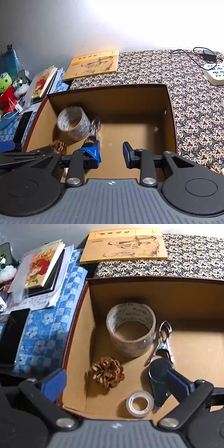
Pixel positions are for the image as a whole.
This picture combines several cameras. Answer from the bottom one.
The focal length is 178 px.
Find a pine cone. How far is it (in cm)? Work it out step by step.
Position in the image: (108, 372)
Endpoints: (96, 381), (120, 363)
Size in pixels = sqrt((120 - 96)^2 + (381 - 363)^2) = 30 px
Actual size: about 4.6 cm
Depth = focal length * actual size / size in pixels = 178 * 4.6 / 30 = 27.3 cm
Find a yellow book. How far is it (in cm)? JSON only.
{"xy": [124, 246], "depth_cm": 47.8}
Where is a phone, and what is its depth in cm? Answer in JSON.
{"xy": [12, 334], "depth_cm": 36.9}
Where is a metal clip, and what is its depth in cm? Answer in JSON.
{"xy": [163, 345], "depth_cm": 29.2}
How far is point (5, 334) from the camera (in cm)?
37.3
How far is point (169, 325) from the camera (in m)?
0.303
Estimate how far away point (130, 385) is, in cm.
27.6
